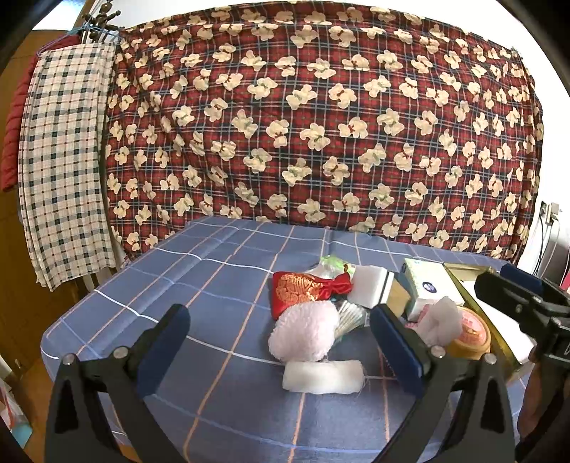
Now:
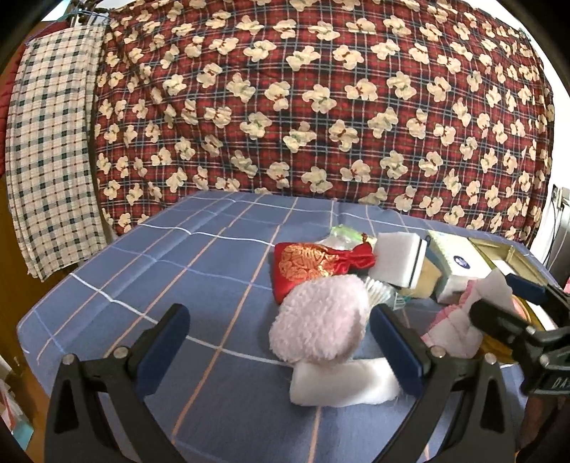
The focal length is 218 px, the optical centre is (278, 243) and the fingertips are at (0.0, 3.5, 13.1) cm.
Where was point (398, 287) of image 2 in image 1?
[368, 309]
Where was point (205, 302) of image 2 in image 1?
[217, 318]
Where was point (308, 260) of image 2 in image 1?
[299, 287]
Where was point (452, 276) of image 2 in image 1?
[419, 299]
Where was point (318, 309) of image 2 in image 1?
[302, 324]
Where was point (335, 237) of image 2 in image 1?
[322, 267]
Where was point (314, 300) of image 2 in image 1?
[300, 318]
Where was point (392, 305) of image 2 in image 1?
[363, 322]
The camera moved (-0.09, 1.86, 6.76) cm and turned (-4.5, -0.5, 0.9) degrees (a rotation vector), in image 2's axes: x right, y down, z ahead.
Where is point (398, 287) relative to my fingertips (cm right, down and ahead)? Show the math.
In image 1: (368, 309)
Lens distortion: too large to triangulate
Depth by eye ≈ 19.7 cm
Right of the camera ≈ 12.3 cm
Down from the camera ≈ 4.6 cm
Offset = (right, down, depth) − fingertips = (12.3, 4.6, 19.7) − (0.0, 3.5, 13.1) = (12.3, 1.1, 6.6) cm
Between the fingers? no
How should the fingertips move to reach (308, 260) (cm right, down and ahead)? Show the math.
In image 1: (299, 287)
Lens distortion: small
Corrected for the turn = (299, 287) rotated by (4.5, 0.5, -0.9) degrees = (301, 269)
Disparity in y = 269 − 260 = 9 px, too small to triangulate
Depth by eye ≈ 23.1 cm
Right of the camera = (x − centre x) × depth ÷ focal length = (308 − 278) × 23.1 ÷ 218 = 3.2 cm
Down from the camera = (y − centre y) × depth ÷ focal length = (260 − 243) × 23.1 ÷ 218 = 1.8 cm
Offset = (right, down, depth) − fingertips = (3.2, 1.8, 23.1) − (0.0, 3.5, 13.1) = (3.2, -1.7, 10.0) cm
Between the fingers? no
